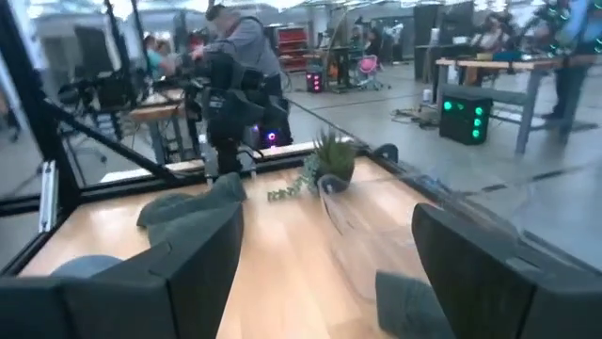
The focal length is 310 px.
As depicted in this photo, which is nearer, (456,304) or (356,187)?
(456,304)

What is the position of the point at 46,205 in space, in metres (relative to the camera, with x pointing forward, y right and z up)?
(0.596, -0.505, -0.070)

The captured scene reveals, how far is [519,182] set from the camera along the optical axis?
2.414 meters

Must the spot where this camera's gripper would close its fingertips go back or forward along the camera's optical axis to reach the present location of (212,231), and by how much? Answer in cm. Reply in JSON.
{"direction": "back", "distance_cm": 2.7}

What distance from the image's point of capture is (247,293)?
391 millimetres

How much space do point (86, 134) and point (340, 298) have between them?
25.30 inches

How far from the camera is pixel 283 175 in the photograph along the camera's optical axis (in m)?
0.750

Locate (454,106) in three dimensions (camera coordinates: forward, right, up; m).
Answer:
(3.450, 1.751, 0.723)

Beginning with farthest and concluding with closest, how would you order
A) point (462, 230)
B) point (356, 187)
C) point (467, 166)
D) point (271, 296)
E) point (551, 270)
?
1. point (467, 166)
2. point (356, 187)
3. point (271, 296)
4. point (462, 230)
5. point (551, 270)

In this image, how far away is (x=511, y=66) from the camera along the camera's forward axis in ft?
9.577

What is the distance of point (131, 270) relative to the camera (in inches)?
2.42

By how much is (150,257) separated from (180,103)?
2.103m

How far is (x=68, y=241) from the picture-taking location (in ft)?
1.745

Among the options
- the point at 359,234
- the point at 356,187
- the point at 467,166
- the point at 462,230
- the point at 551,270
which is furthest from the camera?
the point at 467,166

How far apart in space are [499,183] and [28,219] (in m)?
2.808

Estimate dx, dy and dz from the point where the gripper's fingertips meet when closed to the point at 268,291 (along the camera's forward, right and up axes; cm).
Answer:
(28.3, -5.3, -13.8)

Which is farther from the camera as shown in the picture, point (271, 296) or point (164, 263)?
point (271, 296)

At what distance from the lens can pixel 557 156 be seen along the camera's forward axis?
9.283 ft

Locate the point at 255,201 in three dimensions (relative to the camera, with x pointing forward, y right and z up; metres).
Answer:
(0.626, -0.095, -0.065)

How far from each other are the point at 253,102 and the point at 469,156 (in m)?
2.942

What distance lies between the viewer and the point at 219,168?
0.731m

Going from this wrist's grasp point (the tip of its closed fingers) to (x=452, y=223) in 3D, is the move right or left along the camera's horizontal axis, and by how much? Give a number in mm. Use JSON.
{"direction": "right", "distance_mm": 32}

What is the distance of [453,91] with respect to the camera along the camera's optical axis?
351.0 centimetres

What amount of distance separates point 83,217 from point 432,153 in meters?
3.072

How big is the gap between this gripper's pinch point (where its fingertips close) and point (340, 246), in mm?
380

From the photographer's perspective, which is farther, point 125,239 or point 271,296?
point 125,239

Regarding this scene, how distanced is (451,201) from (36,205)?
0.859 metres
